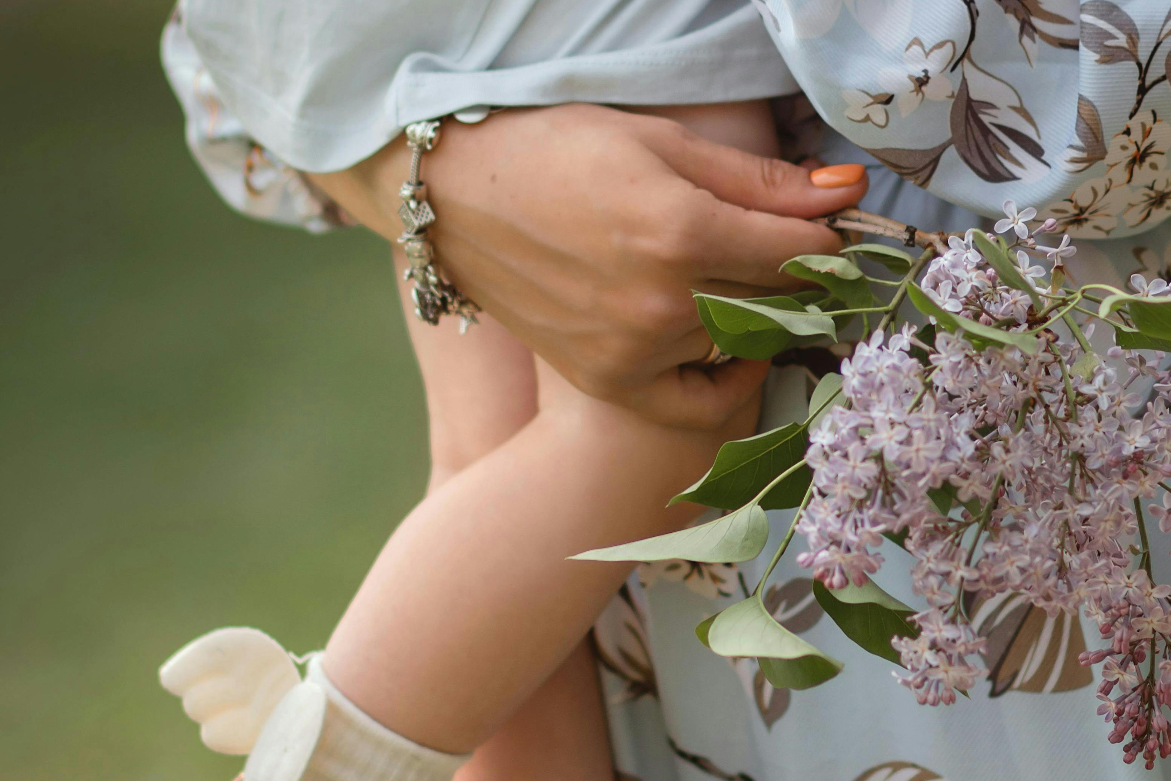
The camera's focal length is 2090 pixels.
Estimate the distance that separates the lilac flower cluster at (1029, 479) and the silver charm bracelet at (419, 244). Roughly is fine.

About 222 mm apart.

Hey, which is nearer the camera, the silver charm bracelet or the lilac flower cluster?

The lilac flower cluster sits closer.

